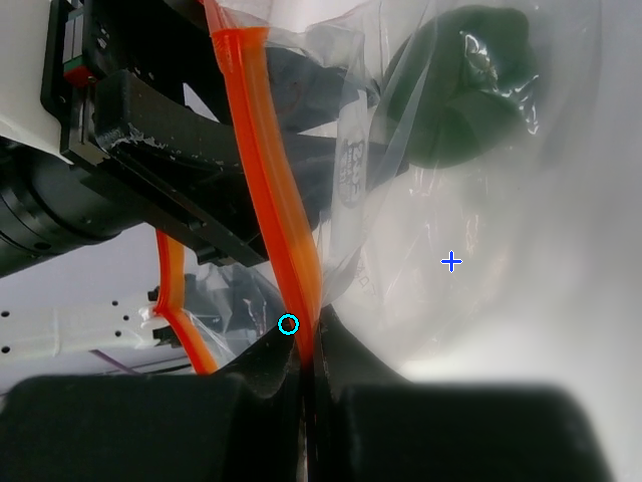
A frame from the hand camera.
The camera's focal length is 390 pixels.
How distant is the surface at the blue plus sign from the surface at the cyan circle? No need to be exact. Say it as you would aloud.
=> Sixteen centimetres.
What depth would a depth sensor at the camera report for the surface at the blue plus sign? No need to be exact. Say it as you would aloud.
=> Twenty-four centimetres.
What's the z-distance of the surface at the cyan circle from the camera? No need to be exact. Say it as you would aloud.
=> Eleven centimetres.
